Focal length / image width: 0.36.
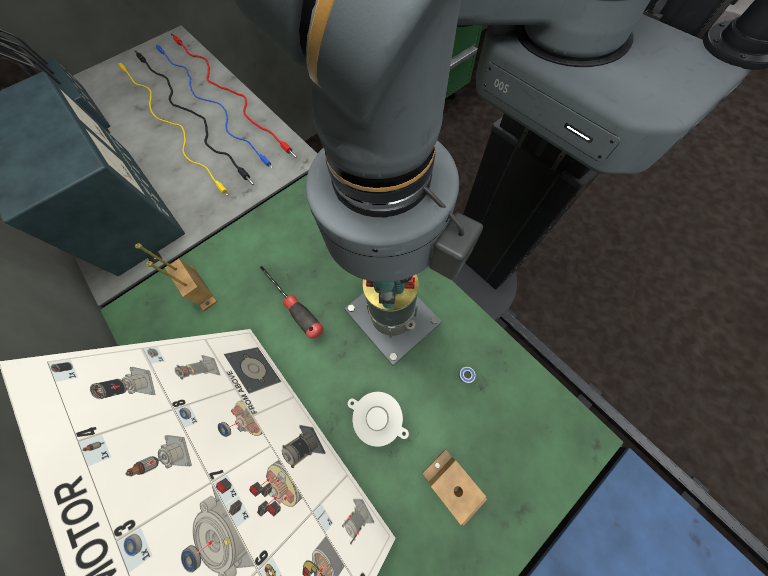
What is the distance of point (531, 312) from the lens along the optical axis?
1429 mm

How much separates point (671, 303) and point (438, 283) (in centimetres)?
152.5

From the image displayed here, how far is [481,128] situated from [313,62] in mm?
2153

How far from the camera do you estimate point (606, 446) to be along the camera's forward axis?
0.47 metres

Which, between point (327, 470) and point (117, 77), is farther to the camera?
point (117, 77)

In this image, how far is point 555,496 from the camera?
449 mm

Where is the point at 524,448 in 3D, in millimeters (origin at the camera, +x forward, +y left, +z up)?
(474, -227, -259)

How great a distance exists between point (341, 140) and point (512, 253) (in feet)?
3.13

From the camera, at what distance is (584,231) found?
1587 millimetres

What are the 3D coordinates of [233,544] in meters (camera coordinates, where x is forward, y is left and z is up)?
(0.304, 0.156, -0.266)

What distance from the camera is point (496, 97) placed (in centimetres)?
44.5

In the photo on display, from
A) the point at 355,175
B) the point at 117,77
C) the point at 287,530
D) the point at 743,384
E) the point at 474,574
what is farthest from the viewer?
the point at 743,384

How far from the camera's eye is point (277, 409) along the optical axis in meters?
0.47

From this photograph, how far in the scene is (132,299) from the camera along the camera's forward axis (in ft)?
1.98

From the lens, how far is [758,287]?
1430mm

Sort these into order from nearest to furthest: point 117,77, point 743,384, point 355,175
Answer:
1. point 355,175
2. point 117,77
3. point 743,384

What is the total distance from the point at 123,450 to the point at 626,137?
0.66 m

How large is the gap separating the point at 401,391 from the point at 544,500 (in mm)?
265

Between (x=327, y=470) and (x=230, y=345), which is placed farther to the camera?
(x=230, y=345)

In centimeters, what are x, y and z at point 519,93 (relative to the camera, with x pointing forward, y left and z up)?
(41.4, -19.1, 27.4)

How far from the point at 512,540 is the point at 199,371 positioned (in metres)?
0.52

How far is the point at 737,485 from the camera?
1.14m

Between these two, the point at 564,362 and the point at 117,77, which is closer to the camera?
the point at 117,77
